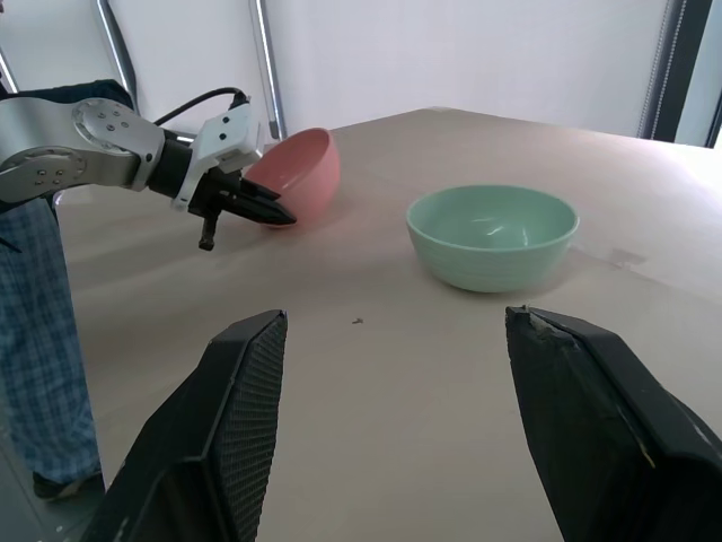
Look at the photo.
Q1. How far away from the viewer does the spot at <50, 490> sit?
(a) 70.3 inches
(b) 36.9 inches
(c) 133.7 inches
A1. b

Q2. depth from camera for the spot at <62, 429>
(a) 16.2 inches
(b) 33.9 inches
(c) 70.6 inches
(d) 147.1 inches
A2. b

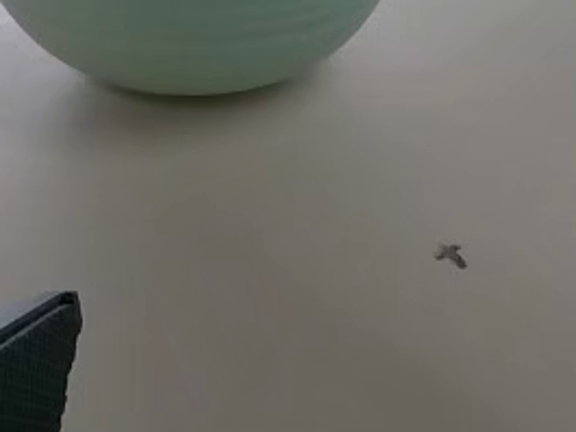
Q3. How far away from the viewer does the spot at <355, 159> sit?
(a) 18.7 inches
(b) 9.2 inches
A3. b

Q4. depth from camera for the spot at <540, 298>
(a) 15.8 inches
(b) 3.6 inches
(c) 7.5 inches
A4. c

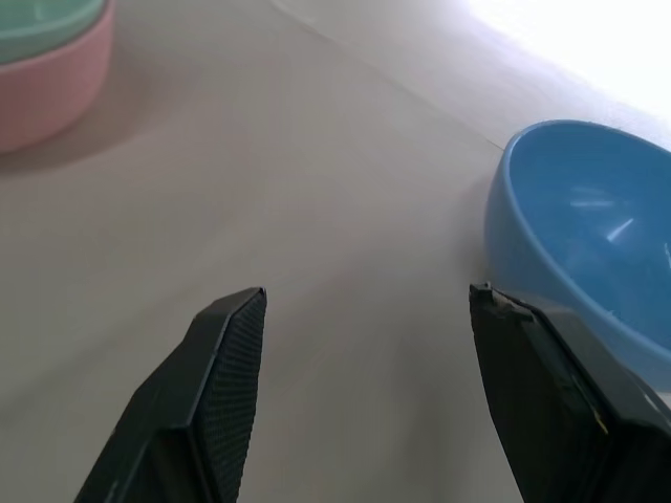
Q5. How far away from the viewer does the spot at <83, 102> sit?
(a) 7.3 inches
(b) 33.9 inches
(c) 15.8 inches
(d) 3.4 inches
A5. a

Q6. depth from camera for the spot at <518, 212>
(a) 5.9 inches
(b) 4.1 inches
(c) 8.5 inches
A6. a

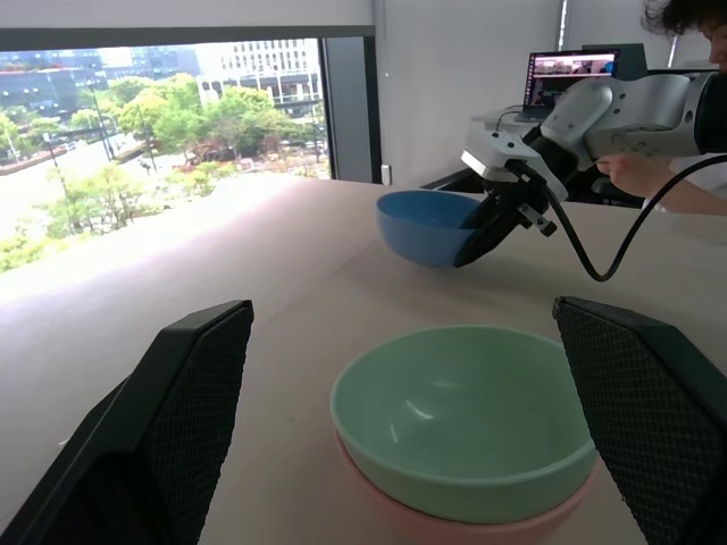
Q7. How far away from the viewer does the spot at <343, 419> sit?
(a) 4.5 inches
(b) 6.4 inches
(c) 3.2 inches
(d) 9.2 inches
A7. d

Q8. depth from camera for the spot at <693, 118>
(a) 12.3 inches
(b) 1.2 inches
(c) 2.5 inches
(d) 5.6 inches
A8. a

